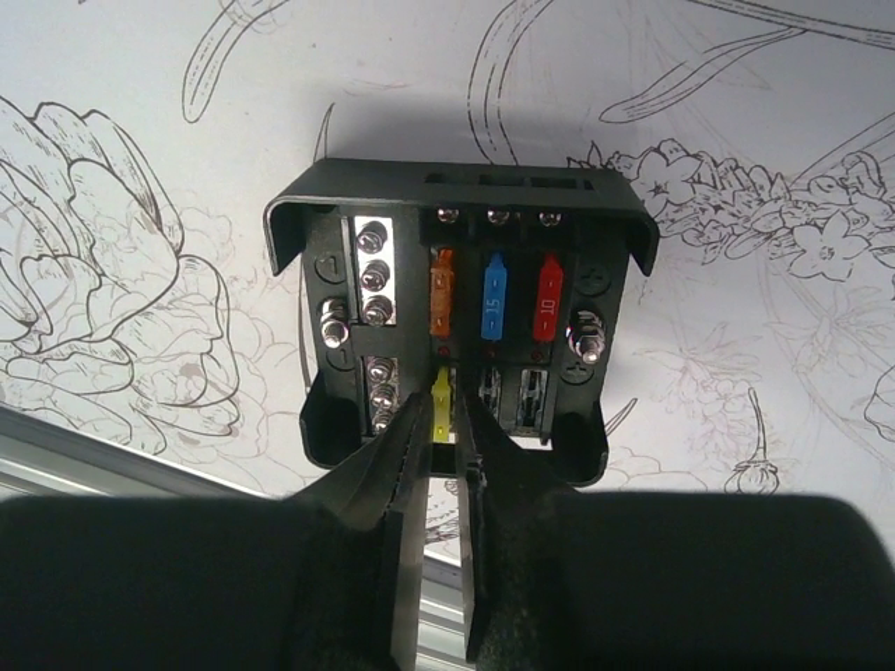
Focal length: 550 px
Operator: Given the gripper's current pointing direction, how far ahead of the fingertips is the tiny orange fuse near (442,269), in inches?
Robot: 0.6 inches
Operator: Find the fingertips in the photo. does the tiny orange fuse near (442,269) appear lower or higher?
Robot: higher
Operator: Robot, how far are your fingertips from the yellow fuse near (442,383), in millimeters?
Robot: 7 millimeters
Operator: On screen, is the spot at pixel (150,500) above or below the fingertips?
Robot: below
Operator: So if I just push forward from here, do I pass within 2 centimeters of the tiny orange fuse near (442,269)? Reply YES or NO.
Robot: NO
